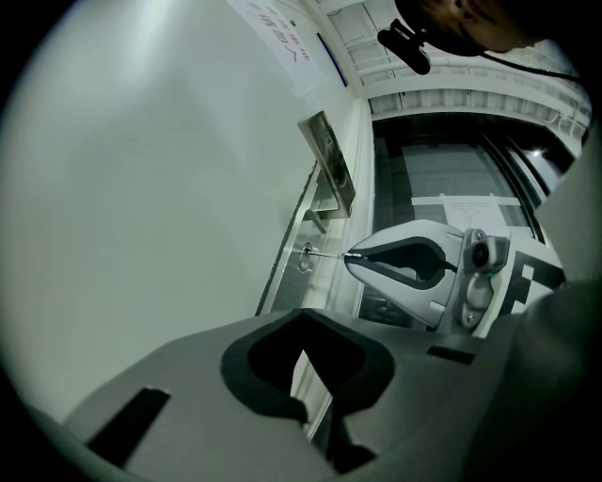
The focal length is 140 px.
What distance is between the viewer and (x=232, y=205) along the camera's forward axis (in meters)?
0.112

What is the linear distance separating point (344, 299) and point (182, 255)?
0.762 feet

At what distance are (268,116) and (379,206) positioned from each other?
566 millimetres

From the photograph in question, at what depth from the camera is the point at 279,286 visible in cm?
14.7

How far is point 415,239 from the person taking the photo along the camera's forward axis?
0.373ft

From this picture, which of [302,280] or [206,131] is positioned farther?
[302,280]

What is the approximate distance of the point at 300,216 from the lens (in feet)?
0.578

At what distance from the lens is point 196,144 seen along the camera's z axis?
0.263 feet

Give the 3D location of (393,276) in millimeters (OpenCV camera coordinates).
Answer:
(82, 33, 110)

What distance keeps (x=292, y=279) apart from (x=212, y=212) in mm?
109

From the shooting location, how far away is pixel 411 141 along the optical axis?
777 millimetres

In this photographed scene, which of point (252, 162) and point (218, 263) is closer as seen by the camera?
point (218, 263)

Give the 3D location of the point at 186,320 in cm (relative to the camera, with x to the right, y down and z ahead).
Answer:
(-8.3, 6.0, 7.9)

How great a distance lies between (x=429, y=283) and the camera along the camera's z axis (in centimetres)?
9.4

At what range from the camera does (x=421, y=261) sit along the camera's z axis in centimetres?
11.8

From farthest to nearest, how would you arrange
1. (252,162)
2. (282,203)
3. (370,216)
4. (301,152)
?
(370,216) > (301,152) > (282,203) > (252,162)

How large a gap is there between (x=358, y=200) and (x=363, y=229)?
67mm

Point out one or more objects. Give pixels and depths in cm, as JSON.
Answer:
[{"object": "lock", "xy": [304, 252], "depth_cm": 17.7}]
